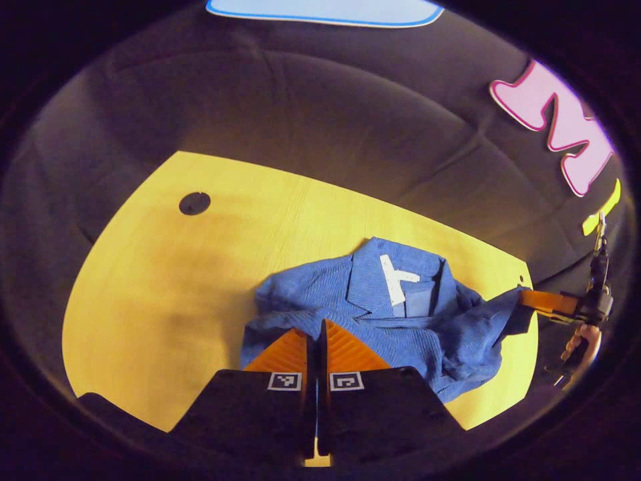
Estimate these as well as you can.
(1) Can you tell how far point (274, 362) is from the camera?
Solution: Looks like 8.5 centimetres.
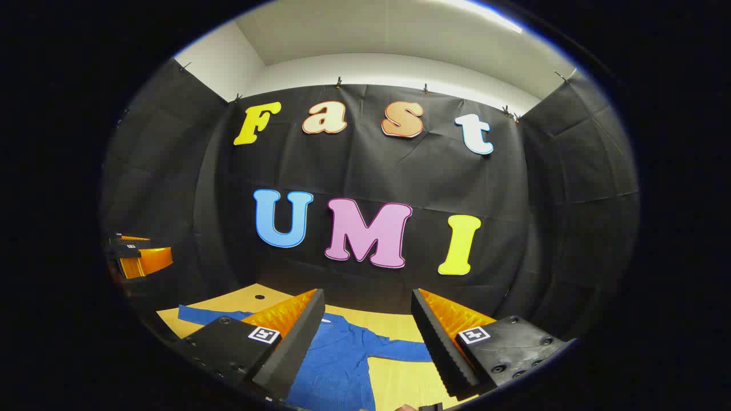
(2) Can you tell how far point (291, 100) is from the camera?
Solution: Looks like 83.6 centimetres.
